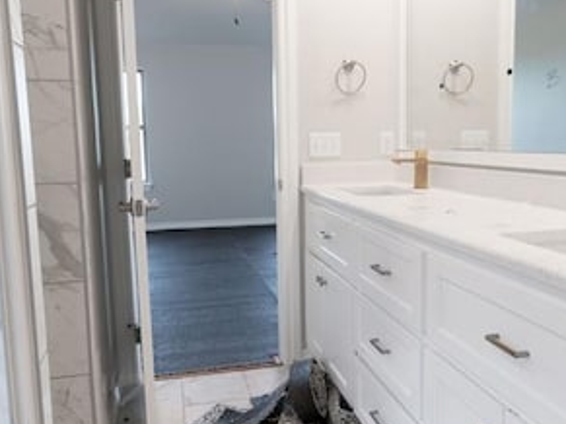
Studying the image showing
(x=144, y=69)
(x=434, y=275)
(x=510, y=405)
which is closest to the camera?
(x=510, y=405)

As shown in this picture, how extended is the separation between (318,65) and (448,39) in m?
0.61

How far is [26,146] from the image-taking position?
0.89 meters

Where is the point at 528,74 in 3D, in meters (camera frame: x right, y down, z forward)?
(0.88, -0.49, 1.85)

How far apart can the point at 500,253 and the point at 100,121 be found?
5.55ft

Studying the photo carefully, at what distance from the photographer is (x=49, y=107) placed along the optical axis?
158cm

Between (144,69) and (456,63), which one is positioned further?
(144,69)

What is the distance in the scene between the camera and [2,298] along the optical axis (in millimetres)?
825

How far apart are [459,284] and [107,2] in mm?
1742

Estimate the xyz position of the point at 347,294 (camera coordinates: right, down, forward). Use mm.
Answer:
(240, 299, 1909)

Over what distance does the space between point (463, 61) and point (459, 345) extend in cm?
152

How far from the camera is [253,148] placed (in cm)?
709

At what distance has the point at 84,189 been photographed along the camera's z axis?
1.67 meters

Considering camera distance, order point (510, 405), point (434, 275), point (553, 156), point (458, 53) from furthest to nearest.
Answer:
point (458, 53)
point (553, 156)
point (434, 275)
point (510, 405)

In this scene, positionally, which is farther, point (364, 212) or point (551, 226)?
point (364, 212)

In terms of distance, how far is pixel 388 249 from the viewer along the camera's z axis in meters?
1.52

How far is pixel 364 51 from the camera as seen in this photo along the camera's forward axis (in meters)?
2.56

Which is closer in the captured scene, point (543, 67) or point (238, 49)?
point (543, 67)

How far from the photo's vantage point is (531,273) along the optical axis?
89 cm

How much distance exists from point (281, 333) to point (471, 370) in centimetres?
162

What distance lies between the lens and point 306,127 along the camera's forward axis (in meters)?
2.54

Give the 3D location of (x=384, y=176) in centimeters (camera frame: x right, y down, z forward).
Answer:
(52, -18, 265)

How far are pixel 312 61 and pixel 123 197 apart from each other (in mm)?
1070
